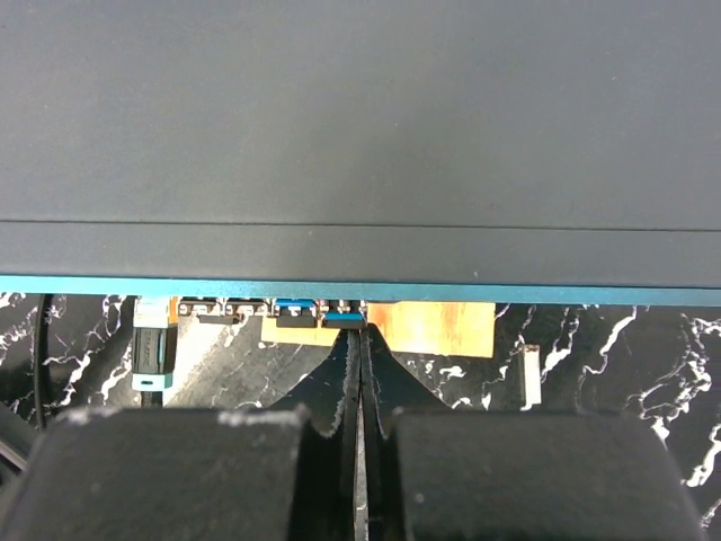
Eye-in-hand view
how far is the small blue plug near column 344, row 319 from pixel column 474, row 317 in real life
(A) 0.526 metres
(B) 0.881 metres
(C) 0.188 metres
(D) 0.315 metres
(D)
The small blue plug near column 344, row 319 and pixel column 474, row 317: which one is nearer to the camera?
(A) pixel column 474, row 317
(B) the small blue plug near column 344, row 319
(B)
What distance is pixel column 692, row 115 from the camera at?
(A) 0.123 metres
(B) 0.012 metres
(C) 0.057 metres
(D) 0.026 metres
(A)
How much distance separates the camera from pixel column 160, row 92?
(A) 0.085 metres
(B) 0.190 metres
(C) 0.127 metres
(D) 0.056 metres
(C)
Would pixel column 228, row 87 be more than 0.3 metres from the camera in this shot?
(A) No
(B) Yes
(A)
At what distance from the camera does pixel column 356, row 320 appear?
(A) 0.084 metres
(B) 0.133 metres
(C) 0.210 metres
(B)
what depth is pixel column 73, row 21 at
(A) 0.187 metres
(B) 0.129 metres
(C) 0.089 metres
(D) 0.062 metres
(B)
